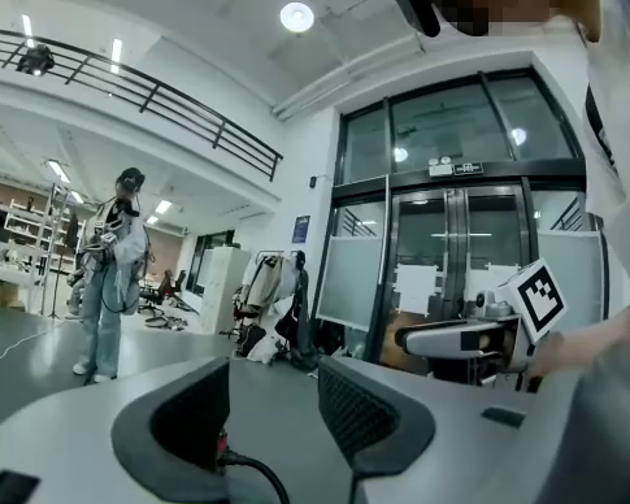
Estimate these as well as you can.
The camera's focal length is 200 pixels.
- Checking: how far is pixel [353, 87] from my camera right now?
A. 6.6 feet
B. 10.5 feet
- B
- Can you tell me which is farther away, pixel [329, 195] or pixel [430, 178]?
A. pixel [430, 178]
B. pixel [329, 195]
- B
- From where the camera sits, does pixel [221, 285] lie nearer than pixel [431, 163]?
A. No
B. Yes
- A
